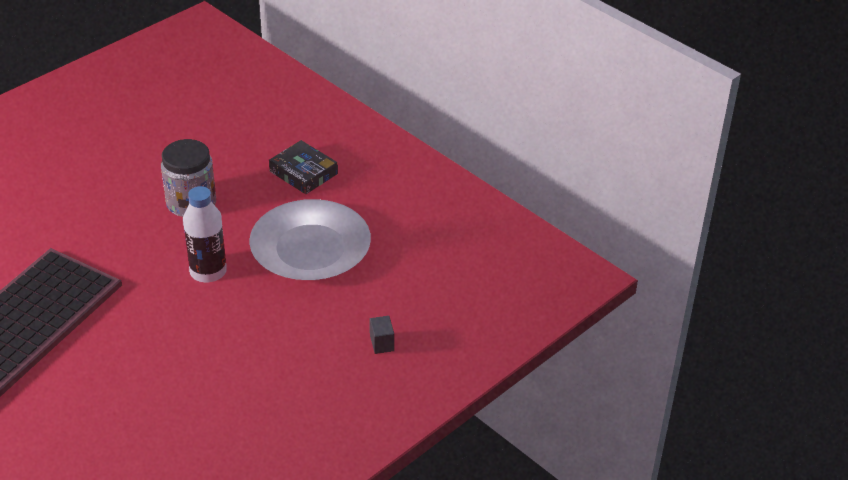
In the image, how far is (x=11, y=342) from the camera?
1.856 m

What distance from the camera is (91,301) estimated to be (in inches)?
75.60

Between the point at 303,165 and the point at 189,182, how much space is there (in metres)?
0.193

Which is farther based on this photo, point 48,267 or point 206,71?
point 206,71

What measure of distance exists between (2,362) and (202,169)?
402 millimetres

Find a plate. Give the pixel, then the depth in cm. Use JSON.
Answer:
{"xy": [310, 239], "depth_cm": 203.9}

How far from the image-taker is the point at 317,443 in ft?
5.770

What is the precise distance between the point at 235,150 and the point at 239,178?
70 millimetres

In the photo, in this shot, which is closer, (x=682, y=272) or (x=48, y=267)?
(x=48, y=267)

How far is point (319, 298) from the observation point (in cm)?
195.3

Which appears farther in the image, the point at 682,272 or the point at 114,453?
the point at 682,272

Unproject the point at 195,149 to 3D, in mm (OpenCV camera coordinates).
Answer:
(-335, -133, 2040)

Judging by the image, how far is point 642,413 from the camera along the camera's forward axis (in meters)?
2.361

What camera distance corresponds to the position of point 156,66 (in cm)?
236.4

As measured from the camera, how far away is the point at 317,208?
6.803ft

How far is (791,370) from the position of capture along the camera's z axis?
9.446 ft

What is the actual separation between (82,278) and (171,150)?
23.1 centimetres

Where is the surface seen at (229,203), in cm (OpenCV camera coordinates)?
(-29.4, -5.5, 210.2)

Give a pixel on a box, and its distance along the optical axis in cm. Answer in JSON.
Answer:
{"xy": [303, 167], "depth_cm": 212.9}
